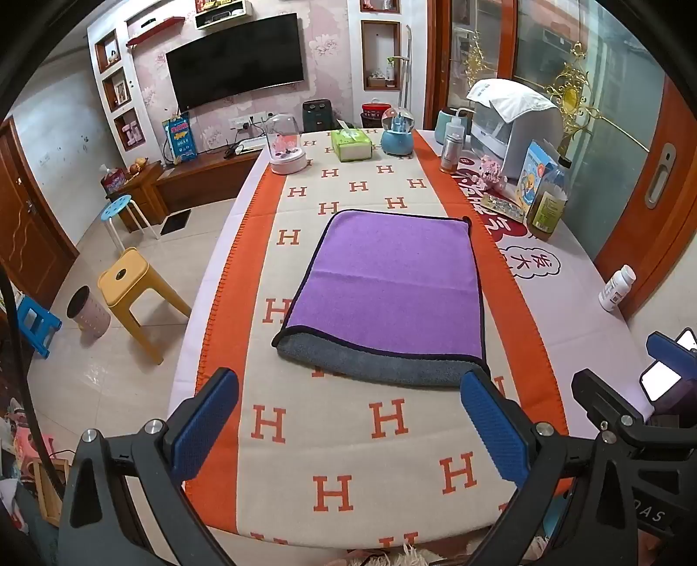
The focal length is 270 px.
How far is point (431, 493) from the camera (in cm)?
23.6
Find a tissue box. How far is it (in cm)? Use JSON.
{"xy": [350, 144], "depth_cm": 66.4}
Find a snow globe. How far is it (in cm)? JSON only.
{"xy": [397, 135], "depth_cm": 67.5}
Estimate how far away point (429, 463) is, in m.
0.260
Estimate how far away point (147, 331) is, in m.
1.261
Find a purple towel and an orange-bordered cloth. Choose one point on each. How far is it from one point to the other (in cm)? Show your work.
Purple towel: pixel (392, 283), depth ≈ 42.0 cm
Orange-bordered cloth: pixel (514, 304), depth ≈ 38.7 cm
Offset in the image plane ≈ 21.3 cm
Depth offset = 42.0 - 38.7 = 3.3 cm
Total distance = √(offset in the image plane² + depth offset²) = √(21.3² + 3.3²) = 21.6 cm
